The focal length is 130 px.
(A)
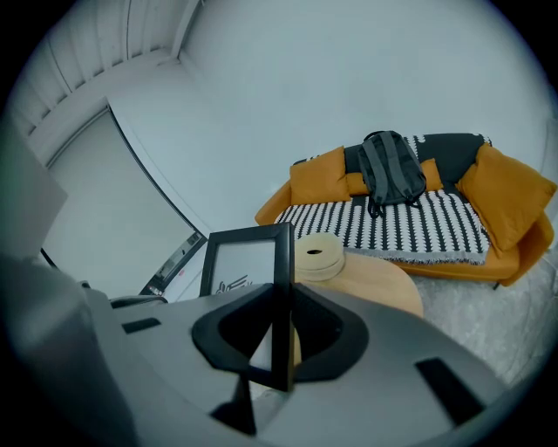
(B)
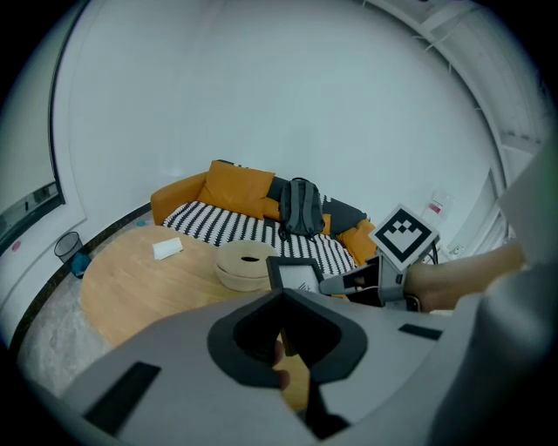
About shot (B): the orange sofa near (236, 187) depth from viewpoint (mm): 943
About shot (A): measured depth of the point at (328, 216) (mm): 843
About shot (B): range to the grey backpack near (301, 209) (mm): 992
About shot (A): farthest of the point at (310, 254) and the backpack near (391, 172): backpack near (391, 172)
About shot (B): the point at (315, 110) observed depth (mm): 836
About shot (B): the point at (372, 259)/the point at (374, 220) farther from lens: point at (374, 220)
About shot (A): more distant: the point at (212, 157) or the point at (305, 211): point at (212, 157)
